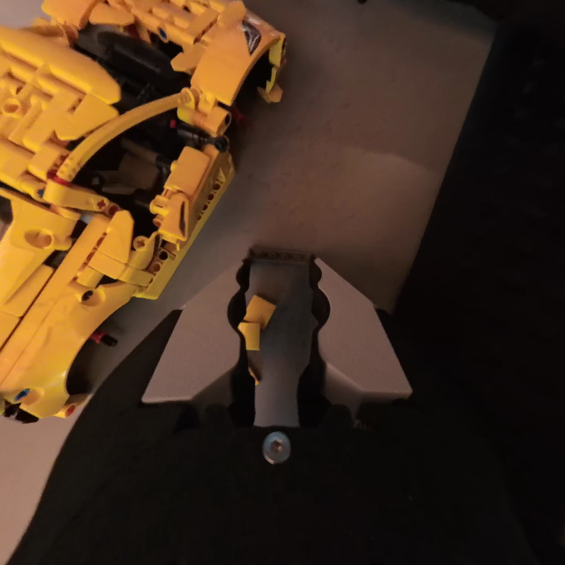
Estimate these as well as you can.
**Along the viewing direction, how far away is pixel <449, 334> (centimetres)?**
13.4 centimetres

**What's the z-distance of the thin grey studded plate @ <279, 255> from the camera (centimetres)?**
15.6 centimetres

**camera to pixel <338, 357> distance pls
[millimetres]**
74 millimetres

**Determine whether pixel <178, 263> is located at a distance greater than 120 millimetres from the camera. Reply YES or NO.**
YES

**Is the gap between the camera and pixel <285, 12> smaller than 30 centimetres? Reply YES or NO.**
YES

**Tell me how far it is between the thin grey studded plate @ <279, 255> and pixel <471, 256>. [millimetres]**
115 millimetres

